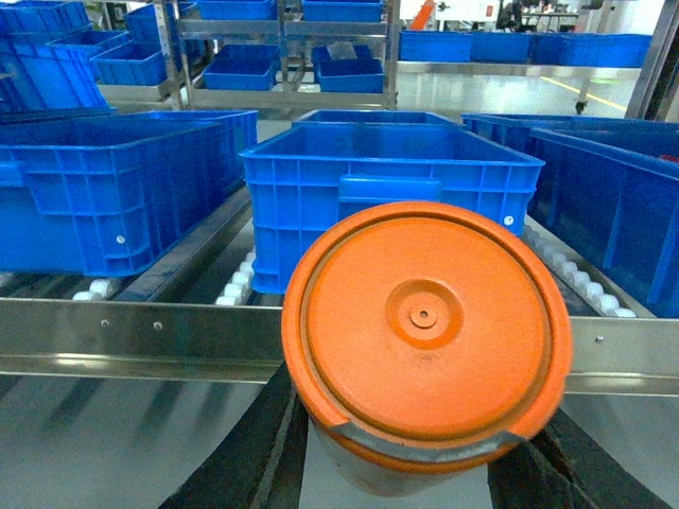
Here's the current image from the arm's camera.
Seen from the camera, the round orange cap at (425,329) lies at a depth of sixty-six millimetres.
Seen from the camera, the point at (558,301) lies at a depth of sixty-six millimetres.
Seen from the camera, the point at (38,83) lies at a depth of one thousand twelve millimetres.
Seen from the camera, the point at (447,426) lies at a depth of sixty-two millimetres.
